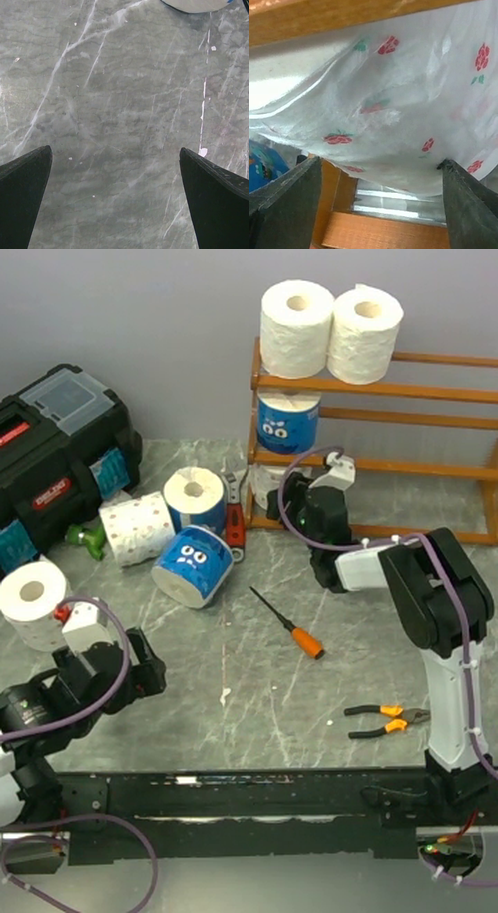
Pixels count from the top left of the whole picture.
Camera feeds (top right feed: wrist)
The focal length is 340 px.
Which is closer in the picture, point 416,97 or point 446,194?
point 416,97

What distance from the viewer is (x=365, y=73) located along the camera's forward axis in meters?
0.09

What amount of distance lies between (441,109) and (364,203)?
0.410 feet

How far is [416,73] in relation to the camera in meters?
0.10

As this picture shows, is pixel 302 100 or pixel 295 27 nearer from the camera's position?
pixel 295 27

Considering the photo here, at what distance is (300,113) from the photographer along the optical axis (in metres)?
0.09

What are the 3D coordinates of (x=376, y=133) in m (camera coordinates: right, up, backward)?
(0.001, -0.003, -0.106)

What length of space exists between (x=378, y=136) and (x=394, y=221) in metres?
0.09

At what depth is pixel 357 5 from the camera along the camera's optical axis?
1.98 inches

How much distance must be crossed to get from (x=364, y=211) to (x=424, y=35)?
0.500 feet

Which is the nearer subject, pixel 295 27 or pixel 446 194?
pixel 295 27

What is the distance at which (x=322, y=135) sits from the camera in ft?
0.33

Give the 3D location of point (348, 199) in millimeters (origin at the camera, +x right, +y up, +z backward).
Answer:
(-16, -48, -220)

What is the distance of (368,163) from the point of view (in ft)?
0.41

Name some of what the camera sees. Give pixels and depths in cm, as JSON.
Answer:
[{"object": "flower-print white roll", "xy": [422, 95], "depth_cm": 10.2}]

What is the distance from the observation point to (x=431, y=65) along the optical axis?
0.10m

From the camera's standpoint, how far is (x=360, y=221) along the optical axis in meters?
0.19

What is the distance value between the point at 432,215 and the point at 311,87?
0.443 ft
